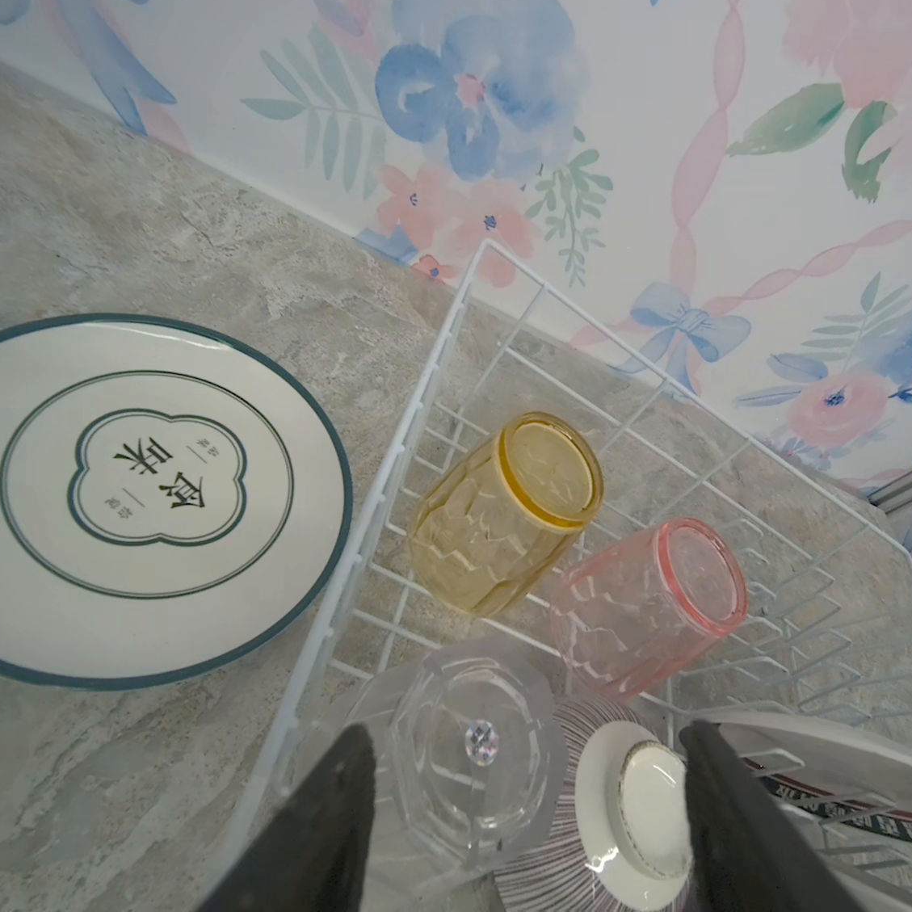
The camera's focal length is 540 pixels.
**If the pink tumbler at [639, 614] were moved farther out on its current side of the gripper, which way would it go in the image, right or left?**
right

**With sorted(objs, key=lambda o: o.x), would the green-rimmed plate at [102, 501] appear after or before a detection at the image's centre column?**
before

